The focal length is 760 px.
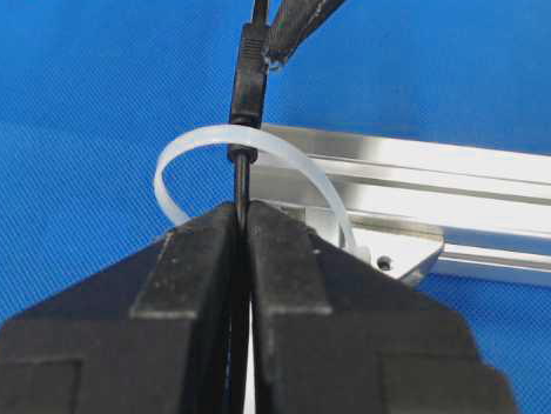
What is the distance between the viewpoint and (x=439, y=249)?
0.210m

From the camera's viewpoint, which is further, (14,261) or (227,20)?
(227,20)

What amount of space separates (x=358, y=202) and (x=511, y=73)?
0.101 m

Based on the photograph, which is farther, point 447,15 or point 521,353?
point 447,15

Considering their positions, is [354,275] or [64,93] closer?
[354,275]

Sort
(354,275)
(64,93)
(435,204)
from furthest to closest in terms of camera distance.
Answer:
1. (64,93)
2. (435,204)
3. (354,275)

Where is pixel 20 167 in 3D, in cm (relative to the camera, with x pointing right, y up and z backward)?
(-8.2, 1.3, -24.3)

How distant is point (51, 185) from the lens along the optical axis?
240mm

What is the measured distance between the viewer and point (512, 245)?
0.213 m

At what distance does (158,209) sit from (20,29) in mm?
96

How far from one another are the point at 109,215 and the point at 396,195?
8.8cm

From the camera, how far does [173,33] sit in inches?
10.98

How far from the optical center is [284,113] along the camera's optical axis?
26.0 centimetres

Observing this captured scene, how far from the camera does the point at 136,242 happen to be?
230 mm

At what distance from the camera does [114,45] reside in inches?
10.81

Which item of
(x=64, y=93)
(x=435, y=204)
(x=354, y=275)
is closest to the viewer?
(x=354, y=275)

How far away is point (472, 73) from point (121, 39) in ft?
0.418

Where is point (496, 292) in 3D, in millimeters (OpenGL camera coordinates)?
(65, -25, -230)

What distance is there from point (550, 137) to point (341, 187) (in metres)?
0.091

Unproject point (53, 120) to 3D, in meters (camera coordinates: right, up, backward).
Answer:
(-0.075, 0.029, -0.254)

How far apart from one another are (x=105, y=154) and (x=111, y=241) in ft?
0.109

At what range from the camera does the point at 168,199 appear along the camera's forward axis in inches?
7.14

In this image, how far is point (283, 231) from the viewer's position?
12.8 centimetres
